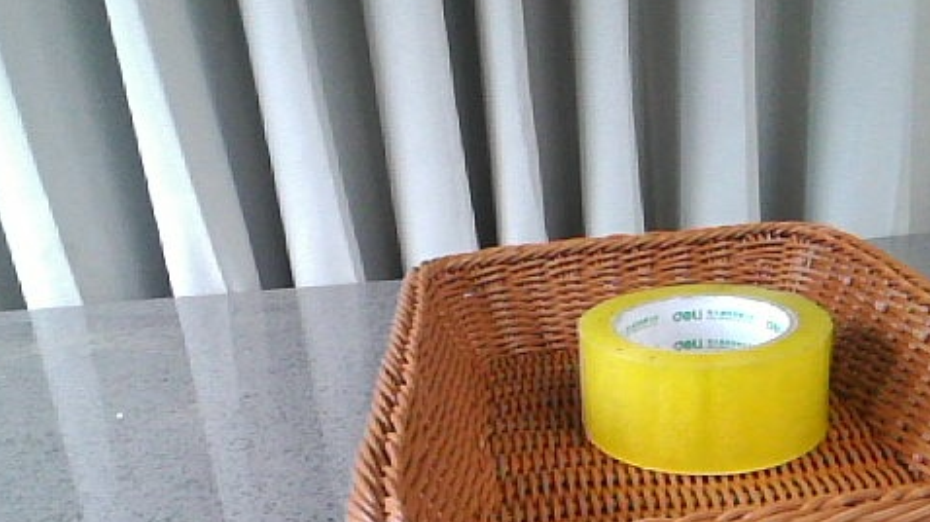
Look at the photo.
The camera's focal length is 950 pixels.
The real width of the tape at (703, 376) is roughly 0.10 m.
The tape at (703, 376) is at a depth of 0.37 m.
